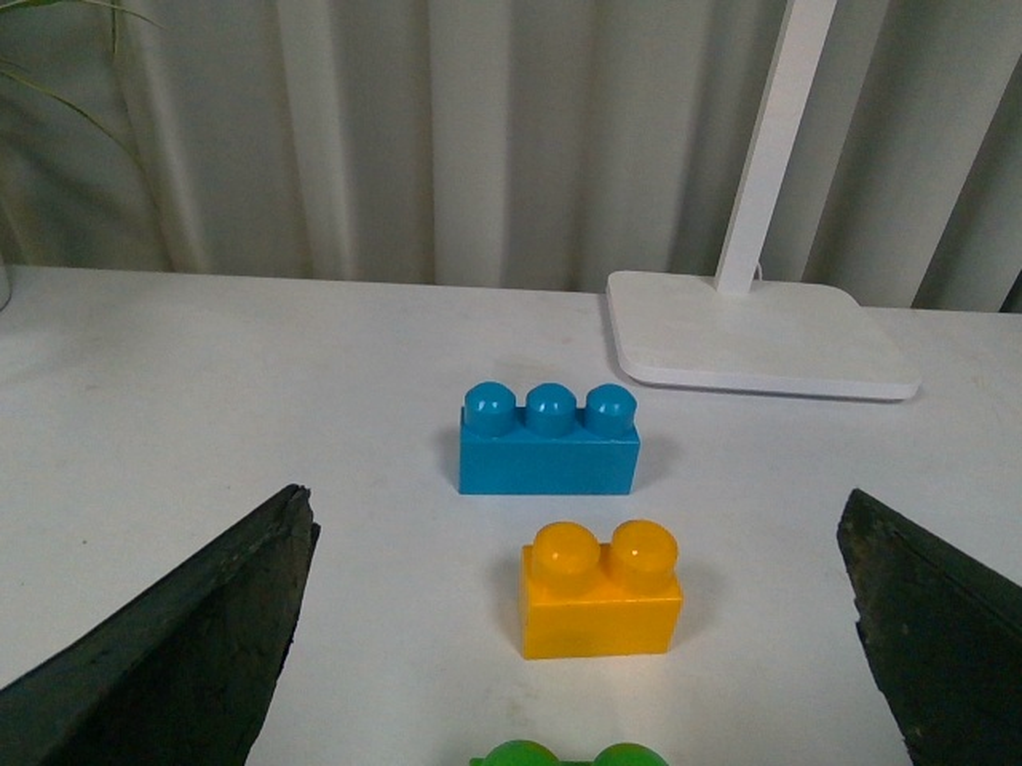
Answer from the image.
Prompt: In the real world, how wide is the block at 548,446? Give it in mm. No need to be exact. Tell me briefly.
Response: 61 mm wide.

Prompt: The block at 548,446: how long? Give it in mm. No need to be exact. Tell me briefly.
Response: Best guess, 92 mm.

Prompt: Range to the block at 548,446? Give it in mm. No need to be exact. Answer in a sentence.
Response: It's roughly 328 mm from the lens.

